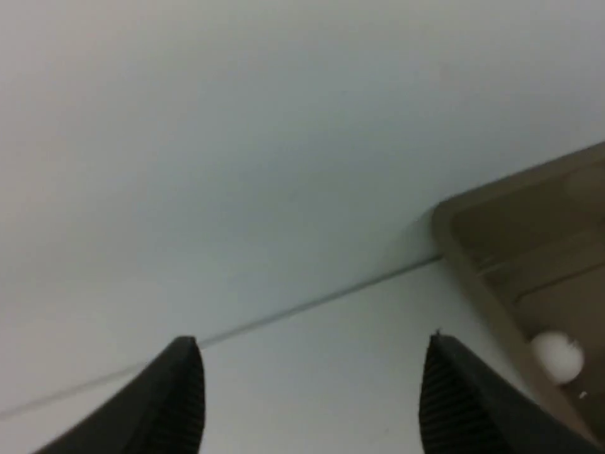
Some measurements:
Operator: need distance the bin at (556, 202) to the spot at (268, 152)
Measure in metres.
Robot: Around 0.271 m.
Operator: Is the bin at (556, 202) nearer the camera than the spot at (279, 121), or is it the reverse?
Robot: The spot at (279, 121).
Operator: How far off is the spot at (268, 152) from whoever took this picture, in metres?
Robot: Around 0.302 m.
